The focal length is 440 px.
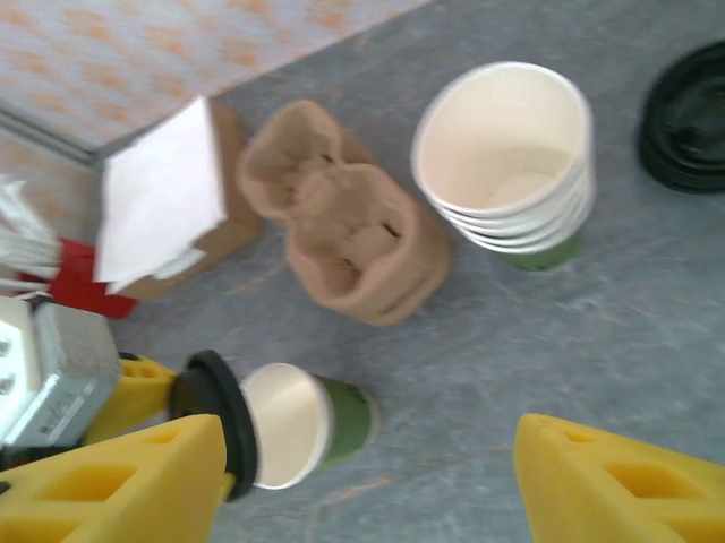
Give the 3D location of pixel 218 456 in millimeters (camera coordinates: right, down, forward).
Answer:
(-31, 39, 91)

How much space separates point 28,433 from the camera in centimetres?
17.1

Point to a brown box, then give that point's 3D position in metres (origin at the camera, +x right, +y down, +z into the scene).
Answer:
(232,221), at (-0.151, -0.053, 0.498)

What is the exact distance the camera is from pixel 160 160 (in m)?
0.578

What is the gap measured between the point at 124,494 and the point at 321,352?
1.294 feet

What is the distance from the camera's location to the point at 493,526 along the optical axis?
0.336m

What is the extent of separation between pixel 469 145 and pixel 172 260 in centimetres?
39.5

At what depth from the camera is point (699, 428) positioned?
0.963ft

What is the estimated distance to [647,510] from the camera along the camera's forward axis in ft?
0.187

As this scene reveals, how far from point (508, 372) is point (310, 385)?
0.161 m

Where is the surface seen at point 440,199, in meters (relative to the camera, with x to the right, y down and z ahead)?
(0.039, -0.036, 0.235)

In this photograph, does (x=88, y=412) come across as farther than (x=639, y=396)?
No

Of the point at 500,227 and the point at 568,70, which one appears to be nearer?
the point at 500,227

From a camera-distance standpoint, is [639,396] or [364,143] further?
[364,143]

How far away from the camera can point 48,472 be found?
0.067m

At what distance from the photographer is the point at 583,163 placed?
0.220 m

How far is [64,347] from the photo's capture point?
0.536ft

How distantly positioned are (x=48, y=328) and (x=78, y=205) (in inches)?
30.98
